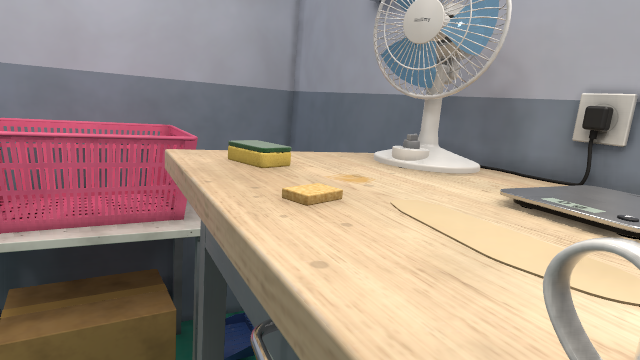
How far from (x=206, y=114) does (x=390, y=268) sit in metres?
1.488

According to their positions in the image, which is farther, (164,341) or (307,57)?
(307,57)

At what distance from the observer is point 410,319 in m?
0.205

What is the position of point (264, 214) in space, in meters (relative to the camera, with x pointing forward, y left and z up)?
(0.369, 0.052, -0.032)

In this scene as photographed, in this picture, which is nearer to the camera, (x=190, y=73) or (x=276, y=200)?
(x=276, y=200)

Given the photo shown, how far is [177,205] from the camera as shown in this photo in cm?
119.2

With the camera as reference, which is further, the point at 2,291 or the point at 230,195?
the point at 2,291

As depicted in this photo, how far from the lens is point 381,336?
0.616 feet

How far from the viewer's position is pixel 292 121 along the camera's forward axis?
1.797 m

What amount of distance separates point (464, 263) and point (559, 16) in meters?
0.669

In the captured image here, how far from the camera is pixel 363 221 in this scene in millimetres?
374

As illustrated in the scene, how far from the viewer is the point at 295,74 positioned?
176.2cm

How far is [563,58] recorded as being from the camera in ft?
2.393

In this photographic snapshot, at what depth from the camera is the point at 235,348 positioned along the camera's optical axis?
159.9 cm

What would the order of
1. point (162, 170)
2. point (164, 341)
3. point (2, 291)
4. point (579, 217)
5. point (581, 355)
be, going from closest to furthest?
point (581, 355) → point (579, 217) → point (162, 170) → point (164, 341) → point (2, 291)

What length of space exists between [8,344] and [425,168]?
1159mm

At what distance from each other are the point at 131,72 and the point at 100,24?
0.182m

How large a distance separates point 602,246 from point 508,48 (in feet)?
2.710

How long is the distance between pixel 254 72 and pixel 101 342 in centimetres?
113.3

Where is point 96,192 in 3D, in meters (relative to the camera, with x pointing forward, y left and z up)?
(1.071, 0.607, -0.034)

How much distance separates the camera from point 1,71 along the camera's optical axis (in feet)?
4.239

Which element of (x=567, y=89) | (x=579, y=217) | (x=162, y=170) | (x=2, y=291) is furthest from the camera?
(x=2, y=291)

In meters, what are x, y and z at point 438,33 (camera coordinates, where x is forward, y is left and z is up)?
(0.684, -0.206, 0.254)
